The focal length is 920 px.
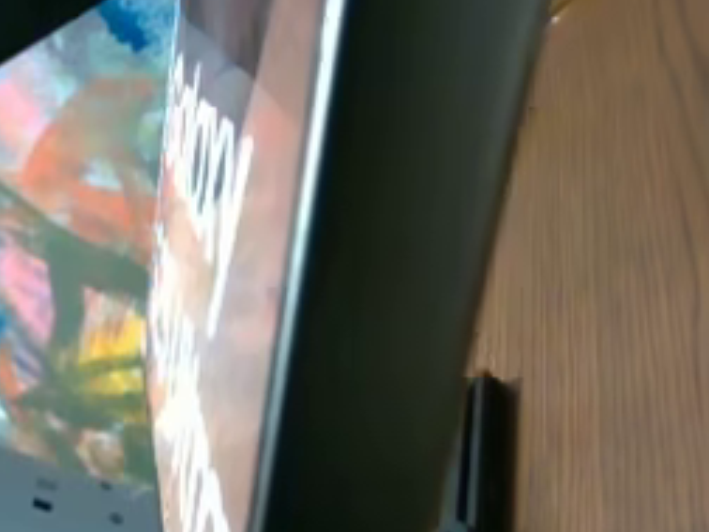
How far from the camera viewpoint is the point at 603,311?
0.53 meters

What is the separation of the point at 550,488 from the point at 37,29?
363mm

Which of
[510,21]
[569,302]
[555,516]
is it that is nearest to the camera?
[510,21]

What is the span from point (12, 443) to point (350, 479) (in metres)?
1.50

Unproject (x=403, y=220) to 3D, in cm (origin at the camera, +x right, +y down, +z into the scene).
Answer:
(0.2, -0.2, 4.8)

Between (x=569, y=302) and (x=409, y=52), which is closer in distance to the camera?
(x=409, y=52)

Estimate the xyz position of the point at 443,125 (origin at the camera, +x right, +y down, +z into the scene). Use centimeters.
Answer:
(0.4, -0.7, 4.7)

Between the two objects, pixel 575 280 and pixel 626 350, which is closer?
pixel 626 350

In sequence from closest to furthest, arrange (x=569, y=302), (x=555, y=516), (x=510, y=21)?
(x=510, y=21)
(x=555, y=516)
(x=569, y=302)

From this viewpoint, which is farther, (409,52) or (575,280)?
(575,280)

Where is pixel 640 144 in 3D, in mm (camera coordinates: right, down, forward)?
(165, -70, 597)

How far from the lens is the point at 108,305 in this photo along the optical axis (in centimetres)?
113.6

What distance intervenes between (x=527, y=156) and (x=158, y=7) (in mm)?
364

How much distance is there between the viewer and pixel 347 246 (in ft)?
0.16

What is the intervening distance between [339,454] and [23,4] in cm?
19.3

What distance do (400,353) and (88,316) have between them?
3.825ft

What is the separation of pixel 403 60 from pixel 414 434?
1.9cm

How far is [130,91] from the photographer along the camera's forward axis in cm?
90.3

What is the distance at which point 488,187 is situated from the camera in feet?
0.16

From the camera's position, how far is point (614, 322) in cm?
52.3

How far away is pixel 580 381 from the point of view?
514mm

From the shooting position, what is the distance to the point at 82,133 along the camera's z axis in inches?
37.28

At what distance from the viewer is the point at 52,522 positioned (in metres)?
0.32
